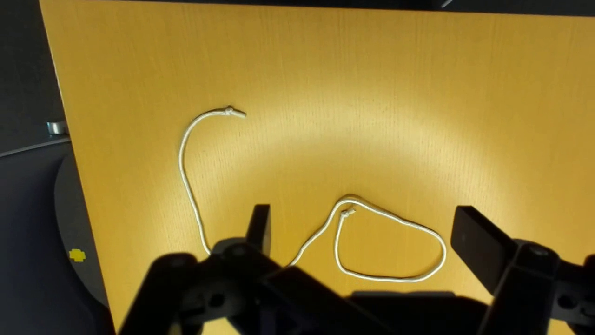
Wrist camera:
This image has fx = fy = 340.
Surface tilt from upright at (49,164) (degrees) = 6
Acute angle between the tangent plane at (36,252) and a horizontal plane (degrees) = 87
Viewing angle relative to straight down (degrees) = 22
